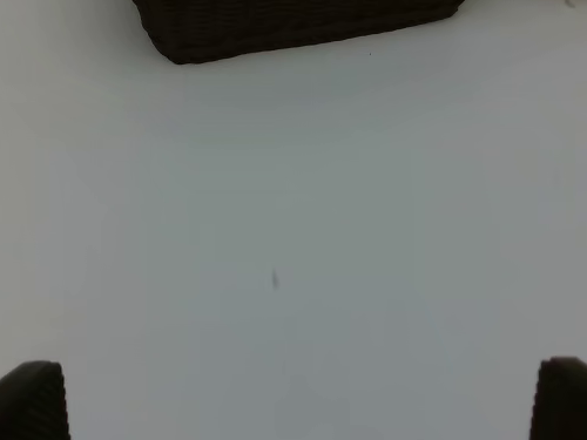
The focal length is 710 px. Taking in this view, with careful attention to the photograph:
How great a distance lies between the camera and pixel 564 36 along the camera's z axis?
55.5 centimetres

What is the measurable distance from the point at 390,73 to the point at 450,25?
0.245ft

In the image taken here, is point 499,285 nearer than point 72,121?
Yes

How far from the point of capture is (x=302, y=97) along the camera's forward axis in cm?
51.2

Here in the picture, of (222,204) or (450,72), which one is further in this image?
(450,72)

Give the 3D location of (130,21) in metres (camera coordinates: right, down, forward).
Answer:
(-0.127, -0.155, 0.554)

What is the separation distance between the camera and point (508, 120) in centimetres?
50.3

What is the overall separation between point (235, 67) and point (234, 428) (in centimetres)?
27.3

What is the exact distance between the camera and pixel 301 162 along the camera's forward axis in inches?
18.75

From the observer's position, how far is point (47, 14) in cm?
55.6

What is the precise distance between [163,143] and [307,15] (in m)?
0.139

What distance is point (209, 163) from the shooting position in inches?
18.66

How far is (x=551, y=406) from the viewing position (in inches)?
4.53

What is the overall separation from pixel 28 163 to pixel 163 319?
15.3 centimetres

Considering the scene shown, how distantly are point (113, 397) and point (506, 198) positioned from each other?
26.9cm

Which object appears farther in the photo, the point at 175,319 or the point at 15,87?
the point at 15,87

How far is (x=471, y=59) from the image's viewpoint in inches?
21.21

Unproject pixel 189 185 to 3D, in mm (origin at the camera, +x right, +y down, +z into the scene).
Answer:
(-68, -22, 462)

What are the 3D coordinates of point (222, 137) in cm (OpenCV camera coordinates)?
(-4.9, -5.7, 48.8)

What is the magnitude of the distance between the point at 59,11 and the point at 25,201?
0.187 m

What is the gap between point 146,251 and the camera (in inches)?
17.03
